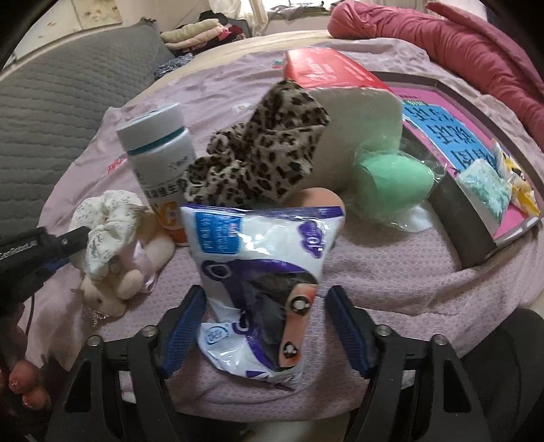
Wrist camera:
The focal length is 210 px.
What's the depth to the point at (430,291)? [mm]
97 mm.
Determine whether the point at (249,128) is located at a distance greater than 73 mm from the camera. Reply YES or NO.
YES
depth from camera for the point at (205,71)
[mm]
I'd say 456 mm.
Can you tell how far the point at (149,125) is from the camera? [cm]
Its depth is about 9.7 cm.
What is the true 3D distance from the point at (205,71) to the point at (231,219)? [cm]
About 61.5 cm, straight-line.
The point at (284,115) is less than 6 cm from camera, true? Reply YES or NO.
NO
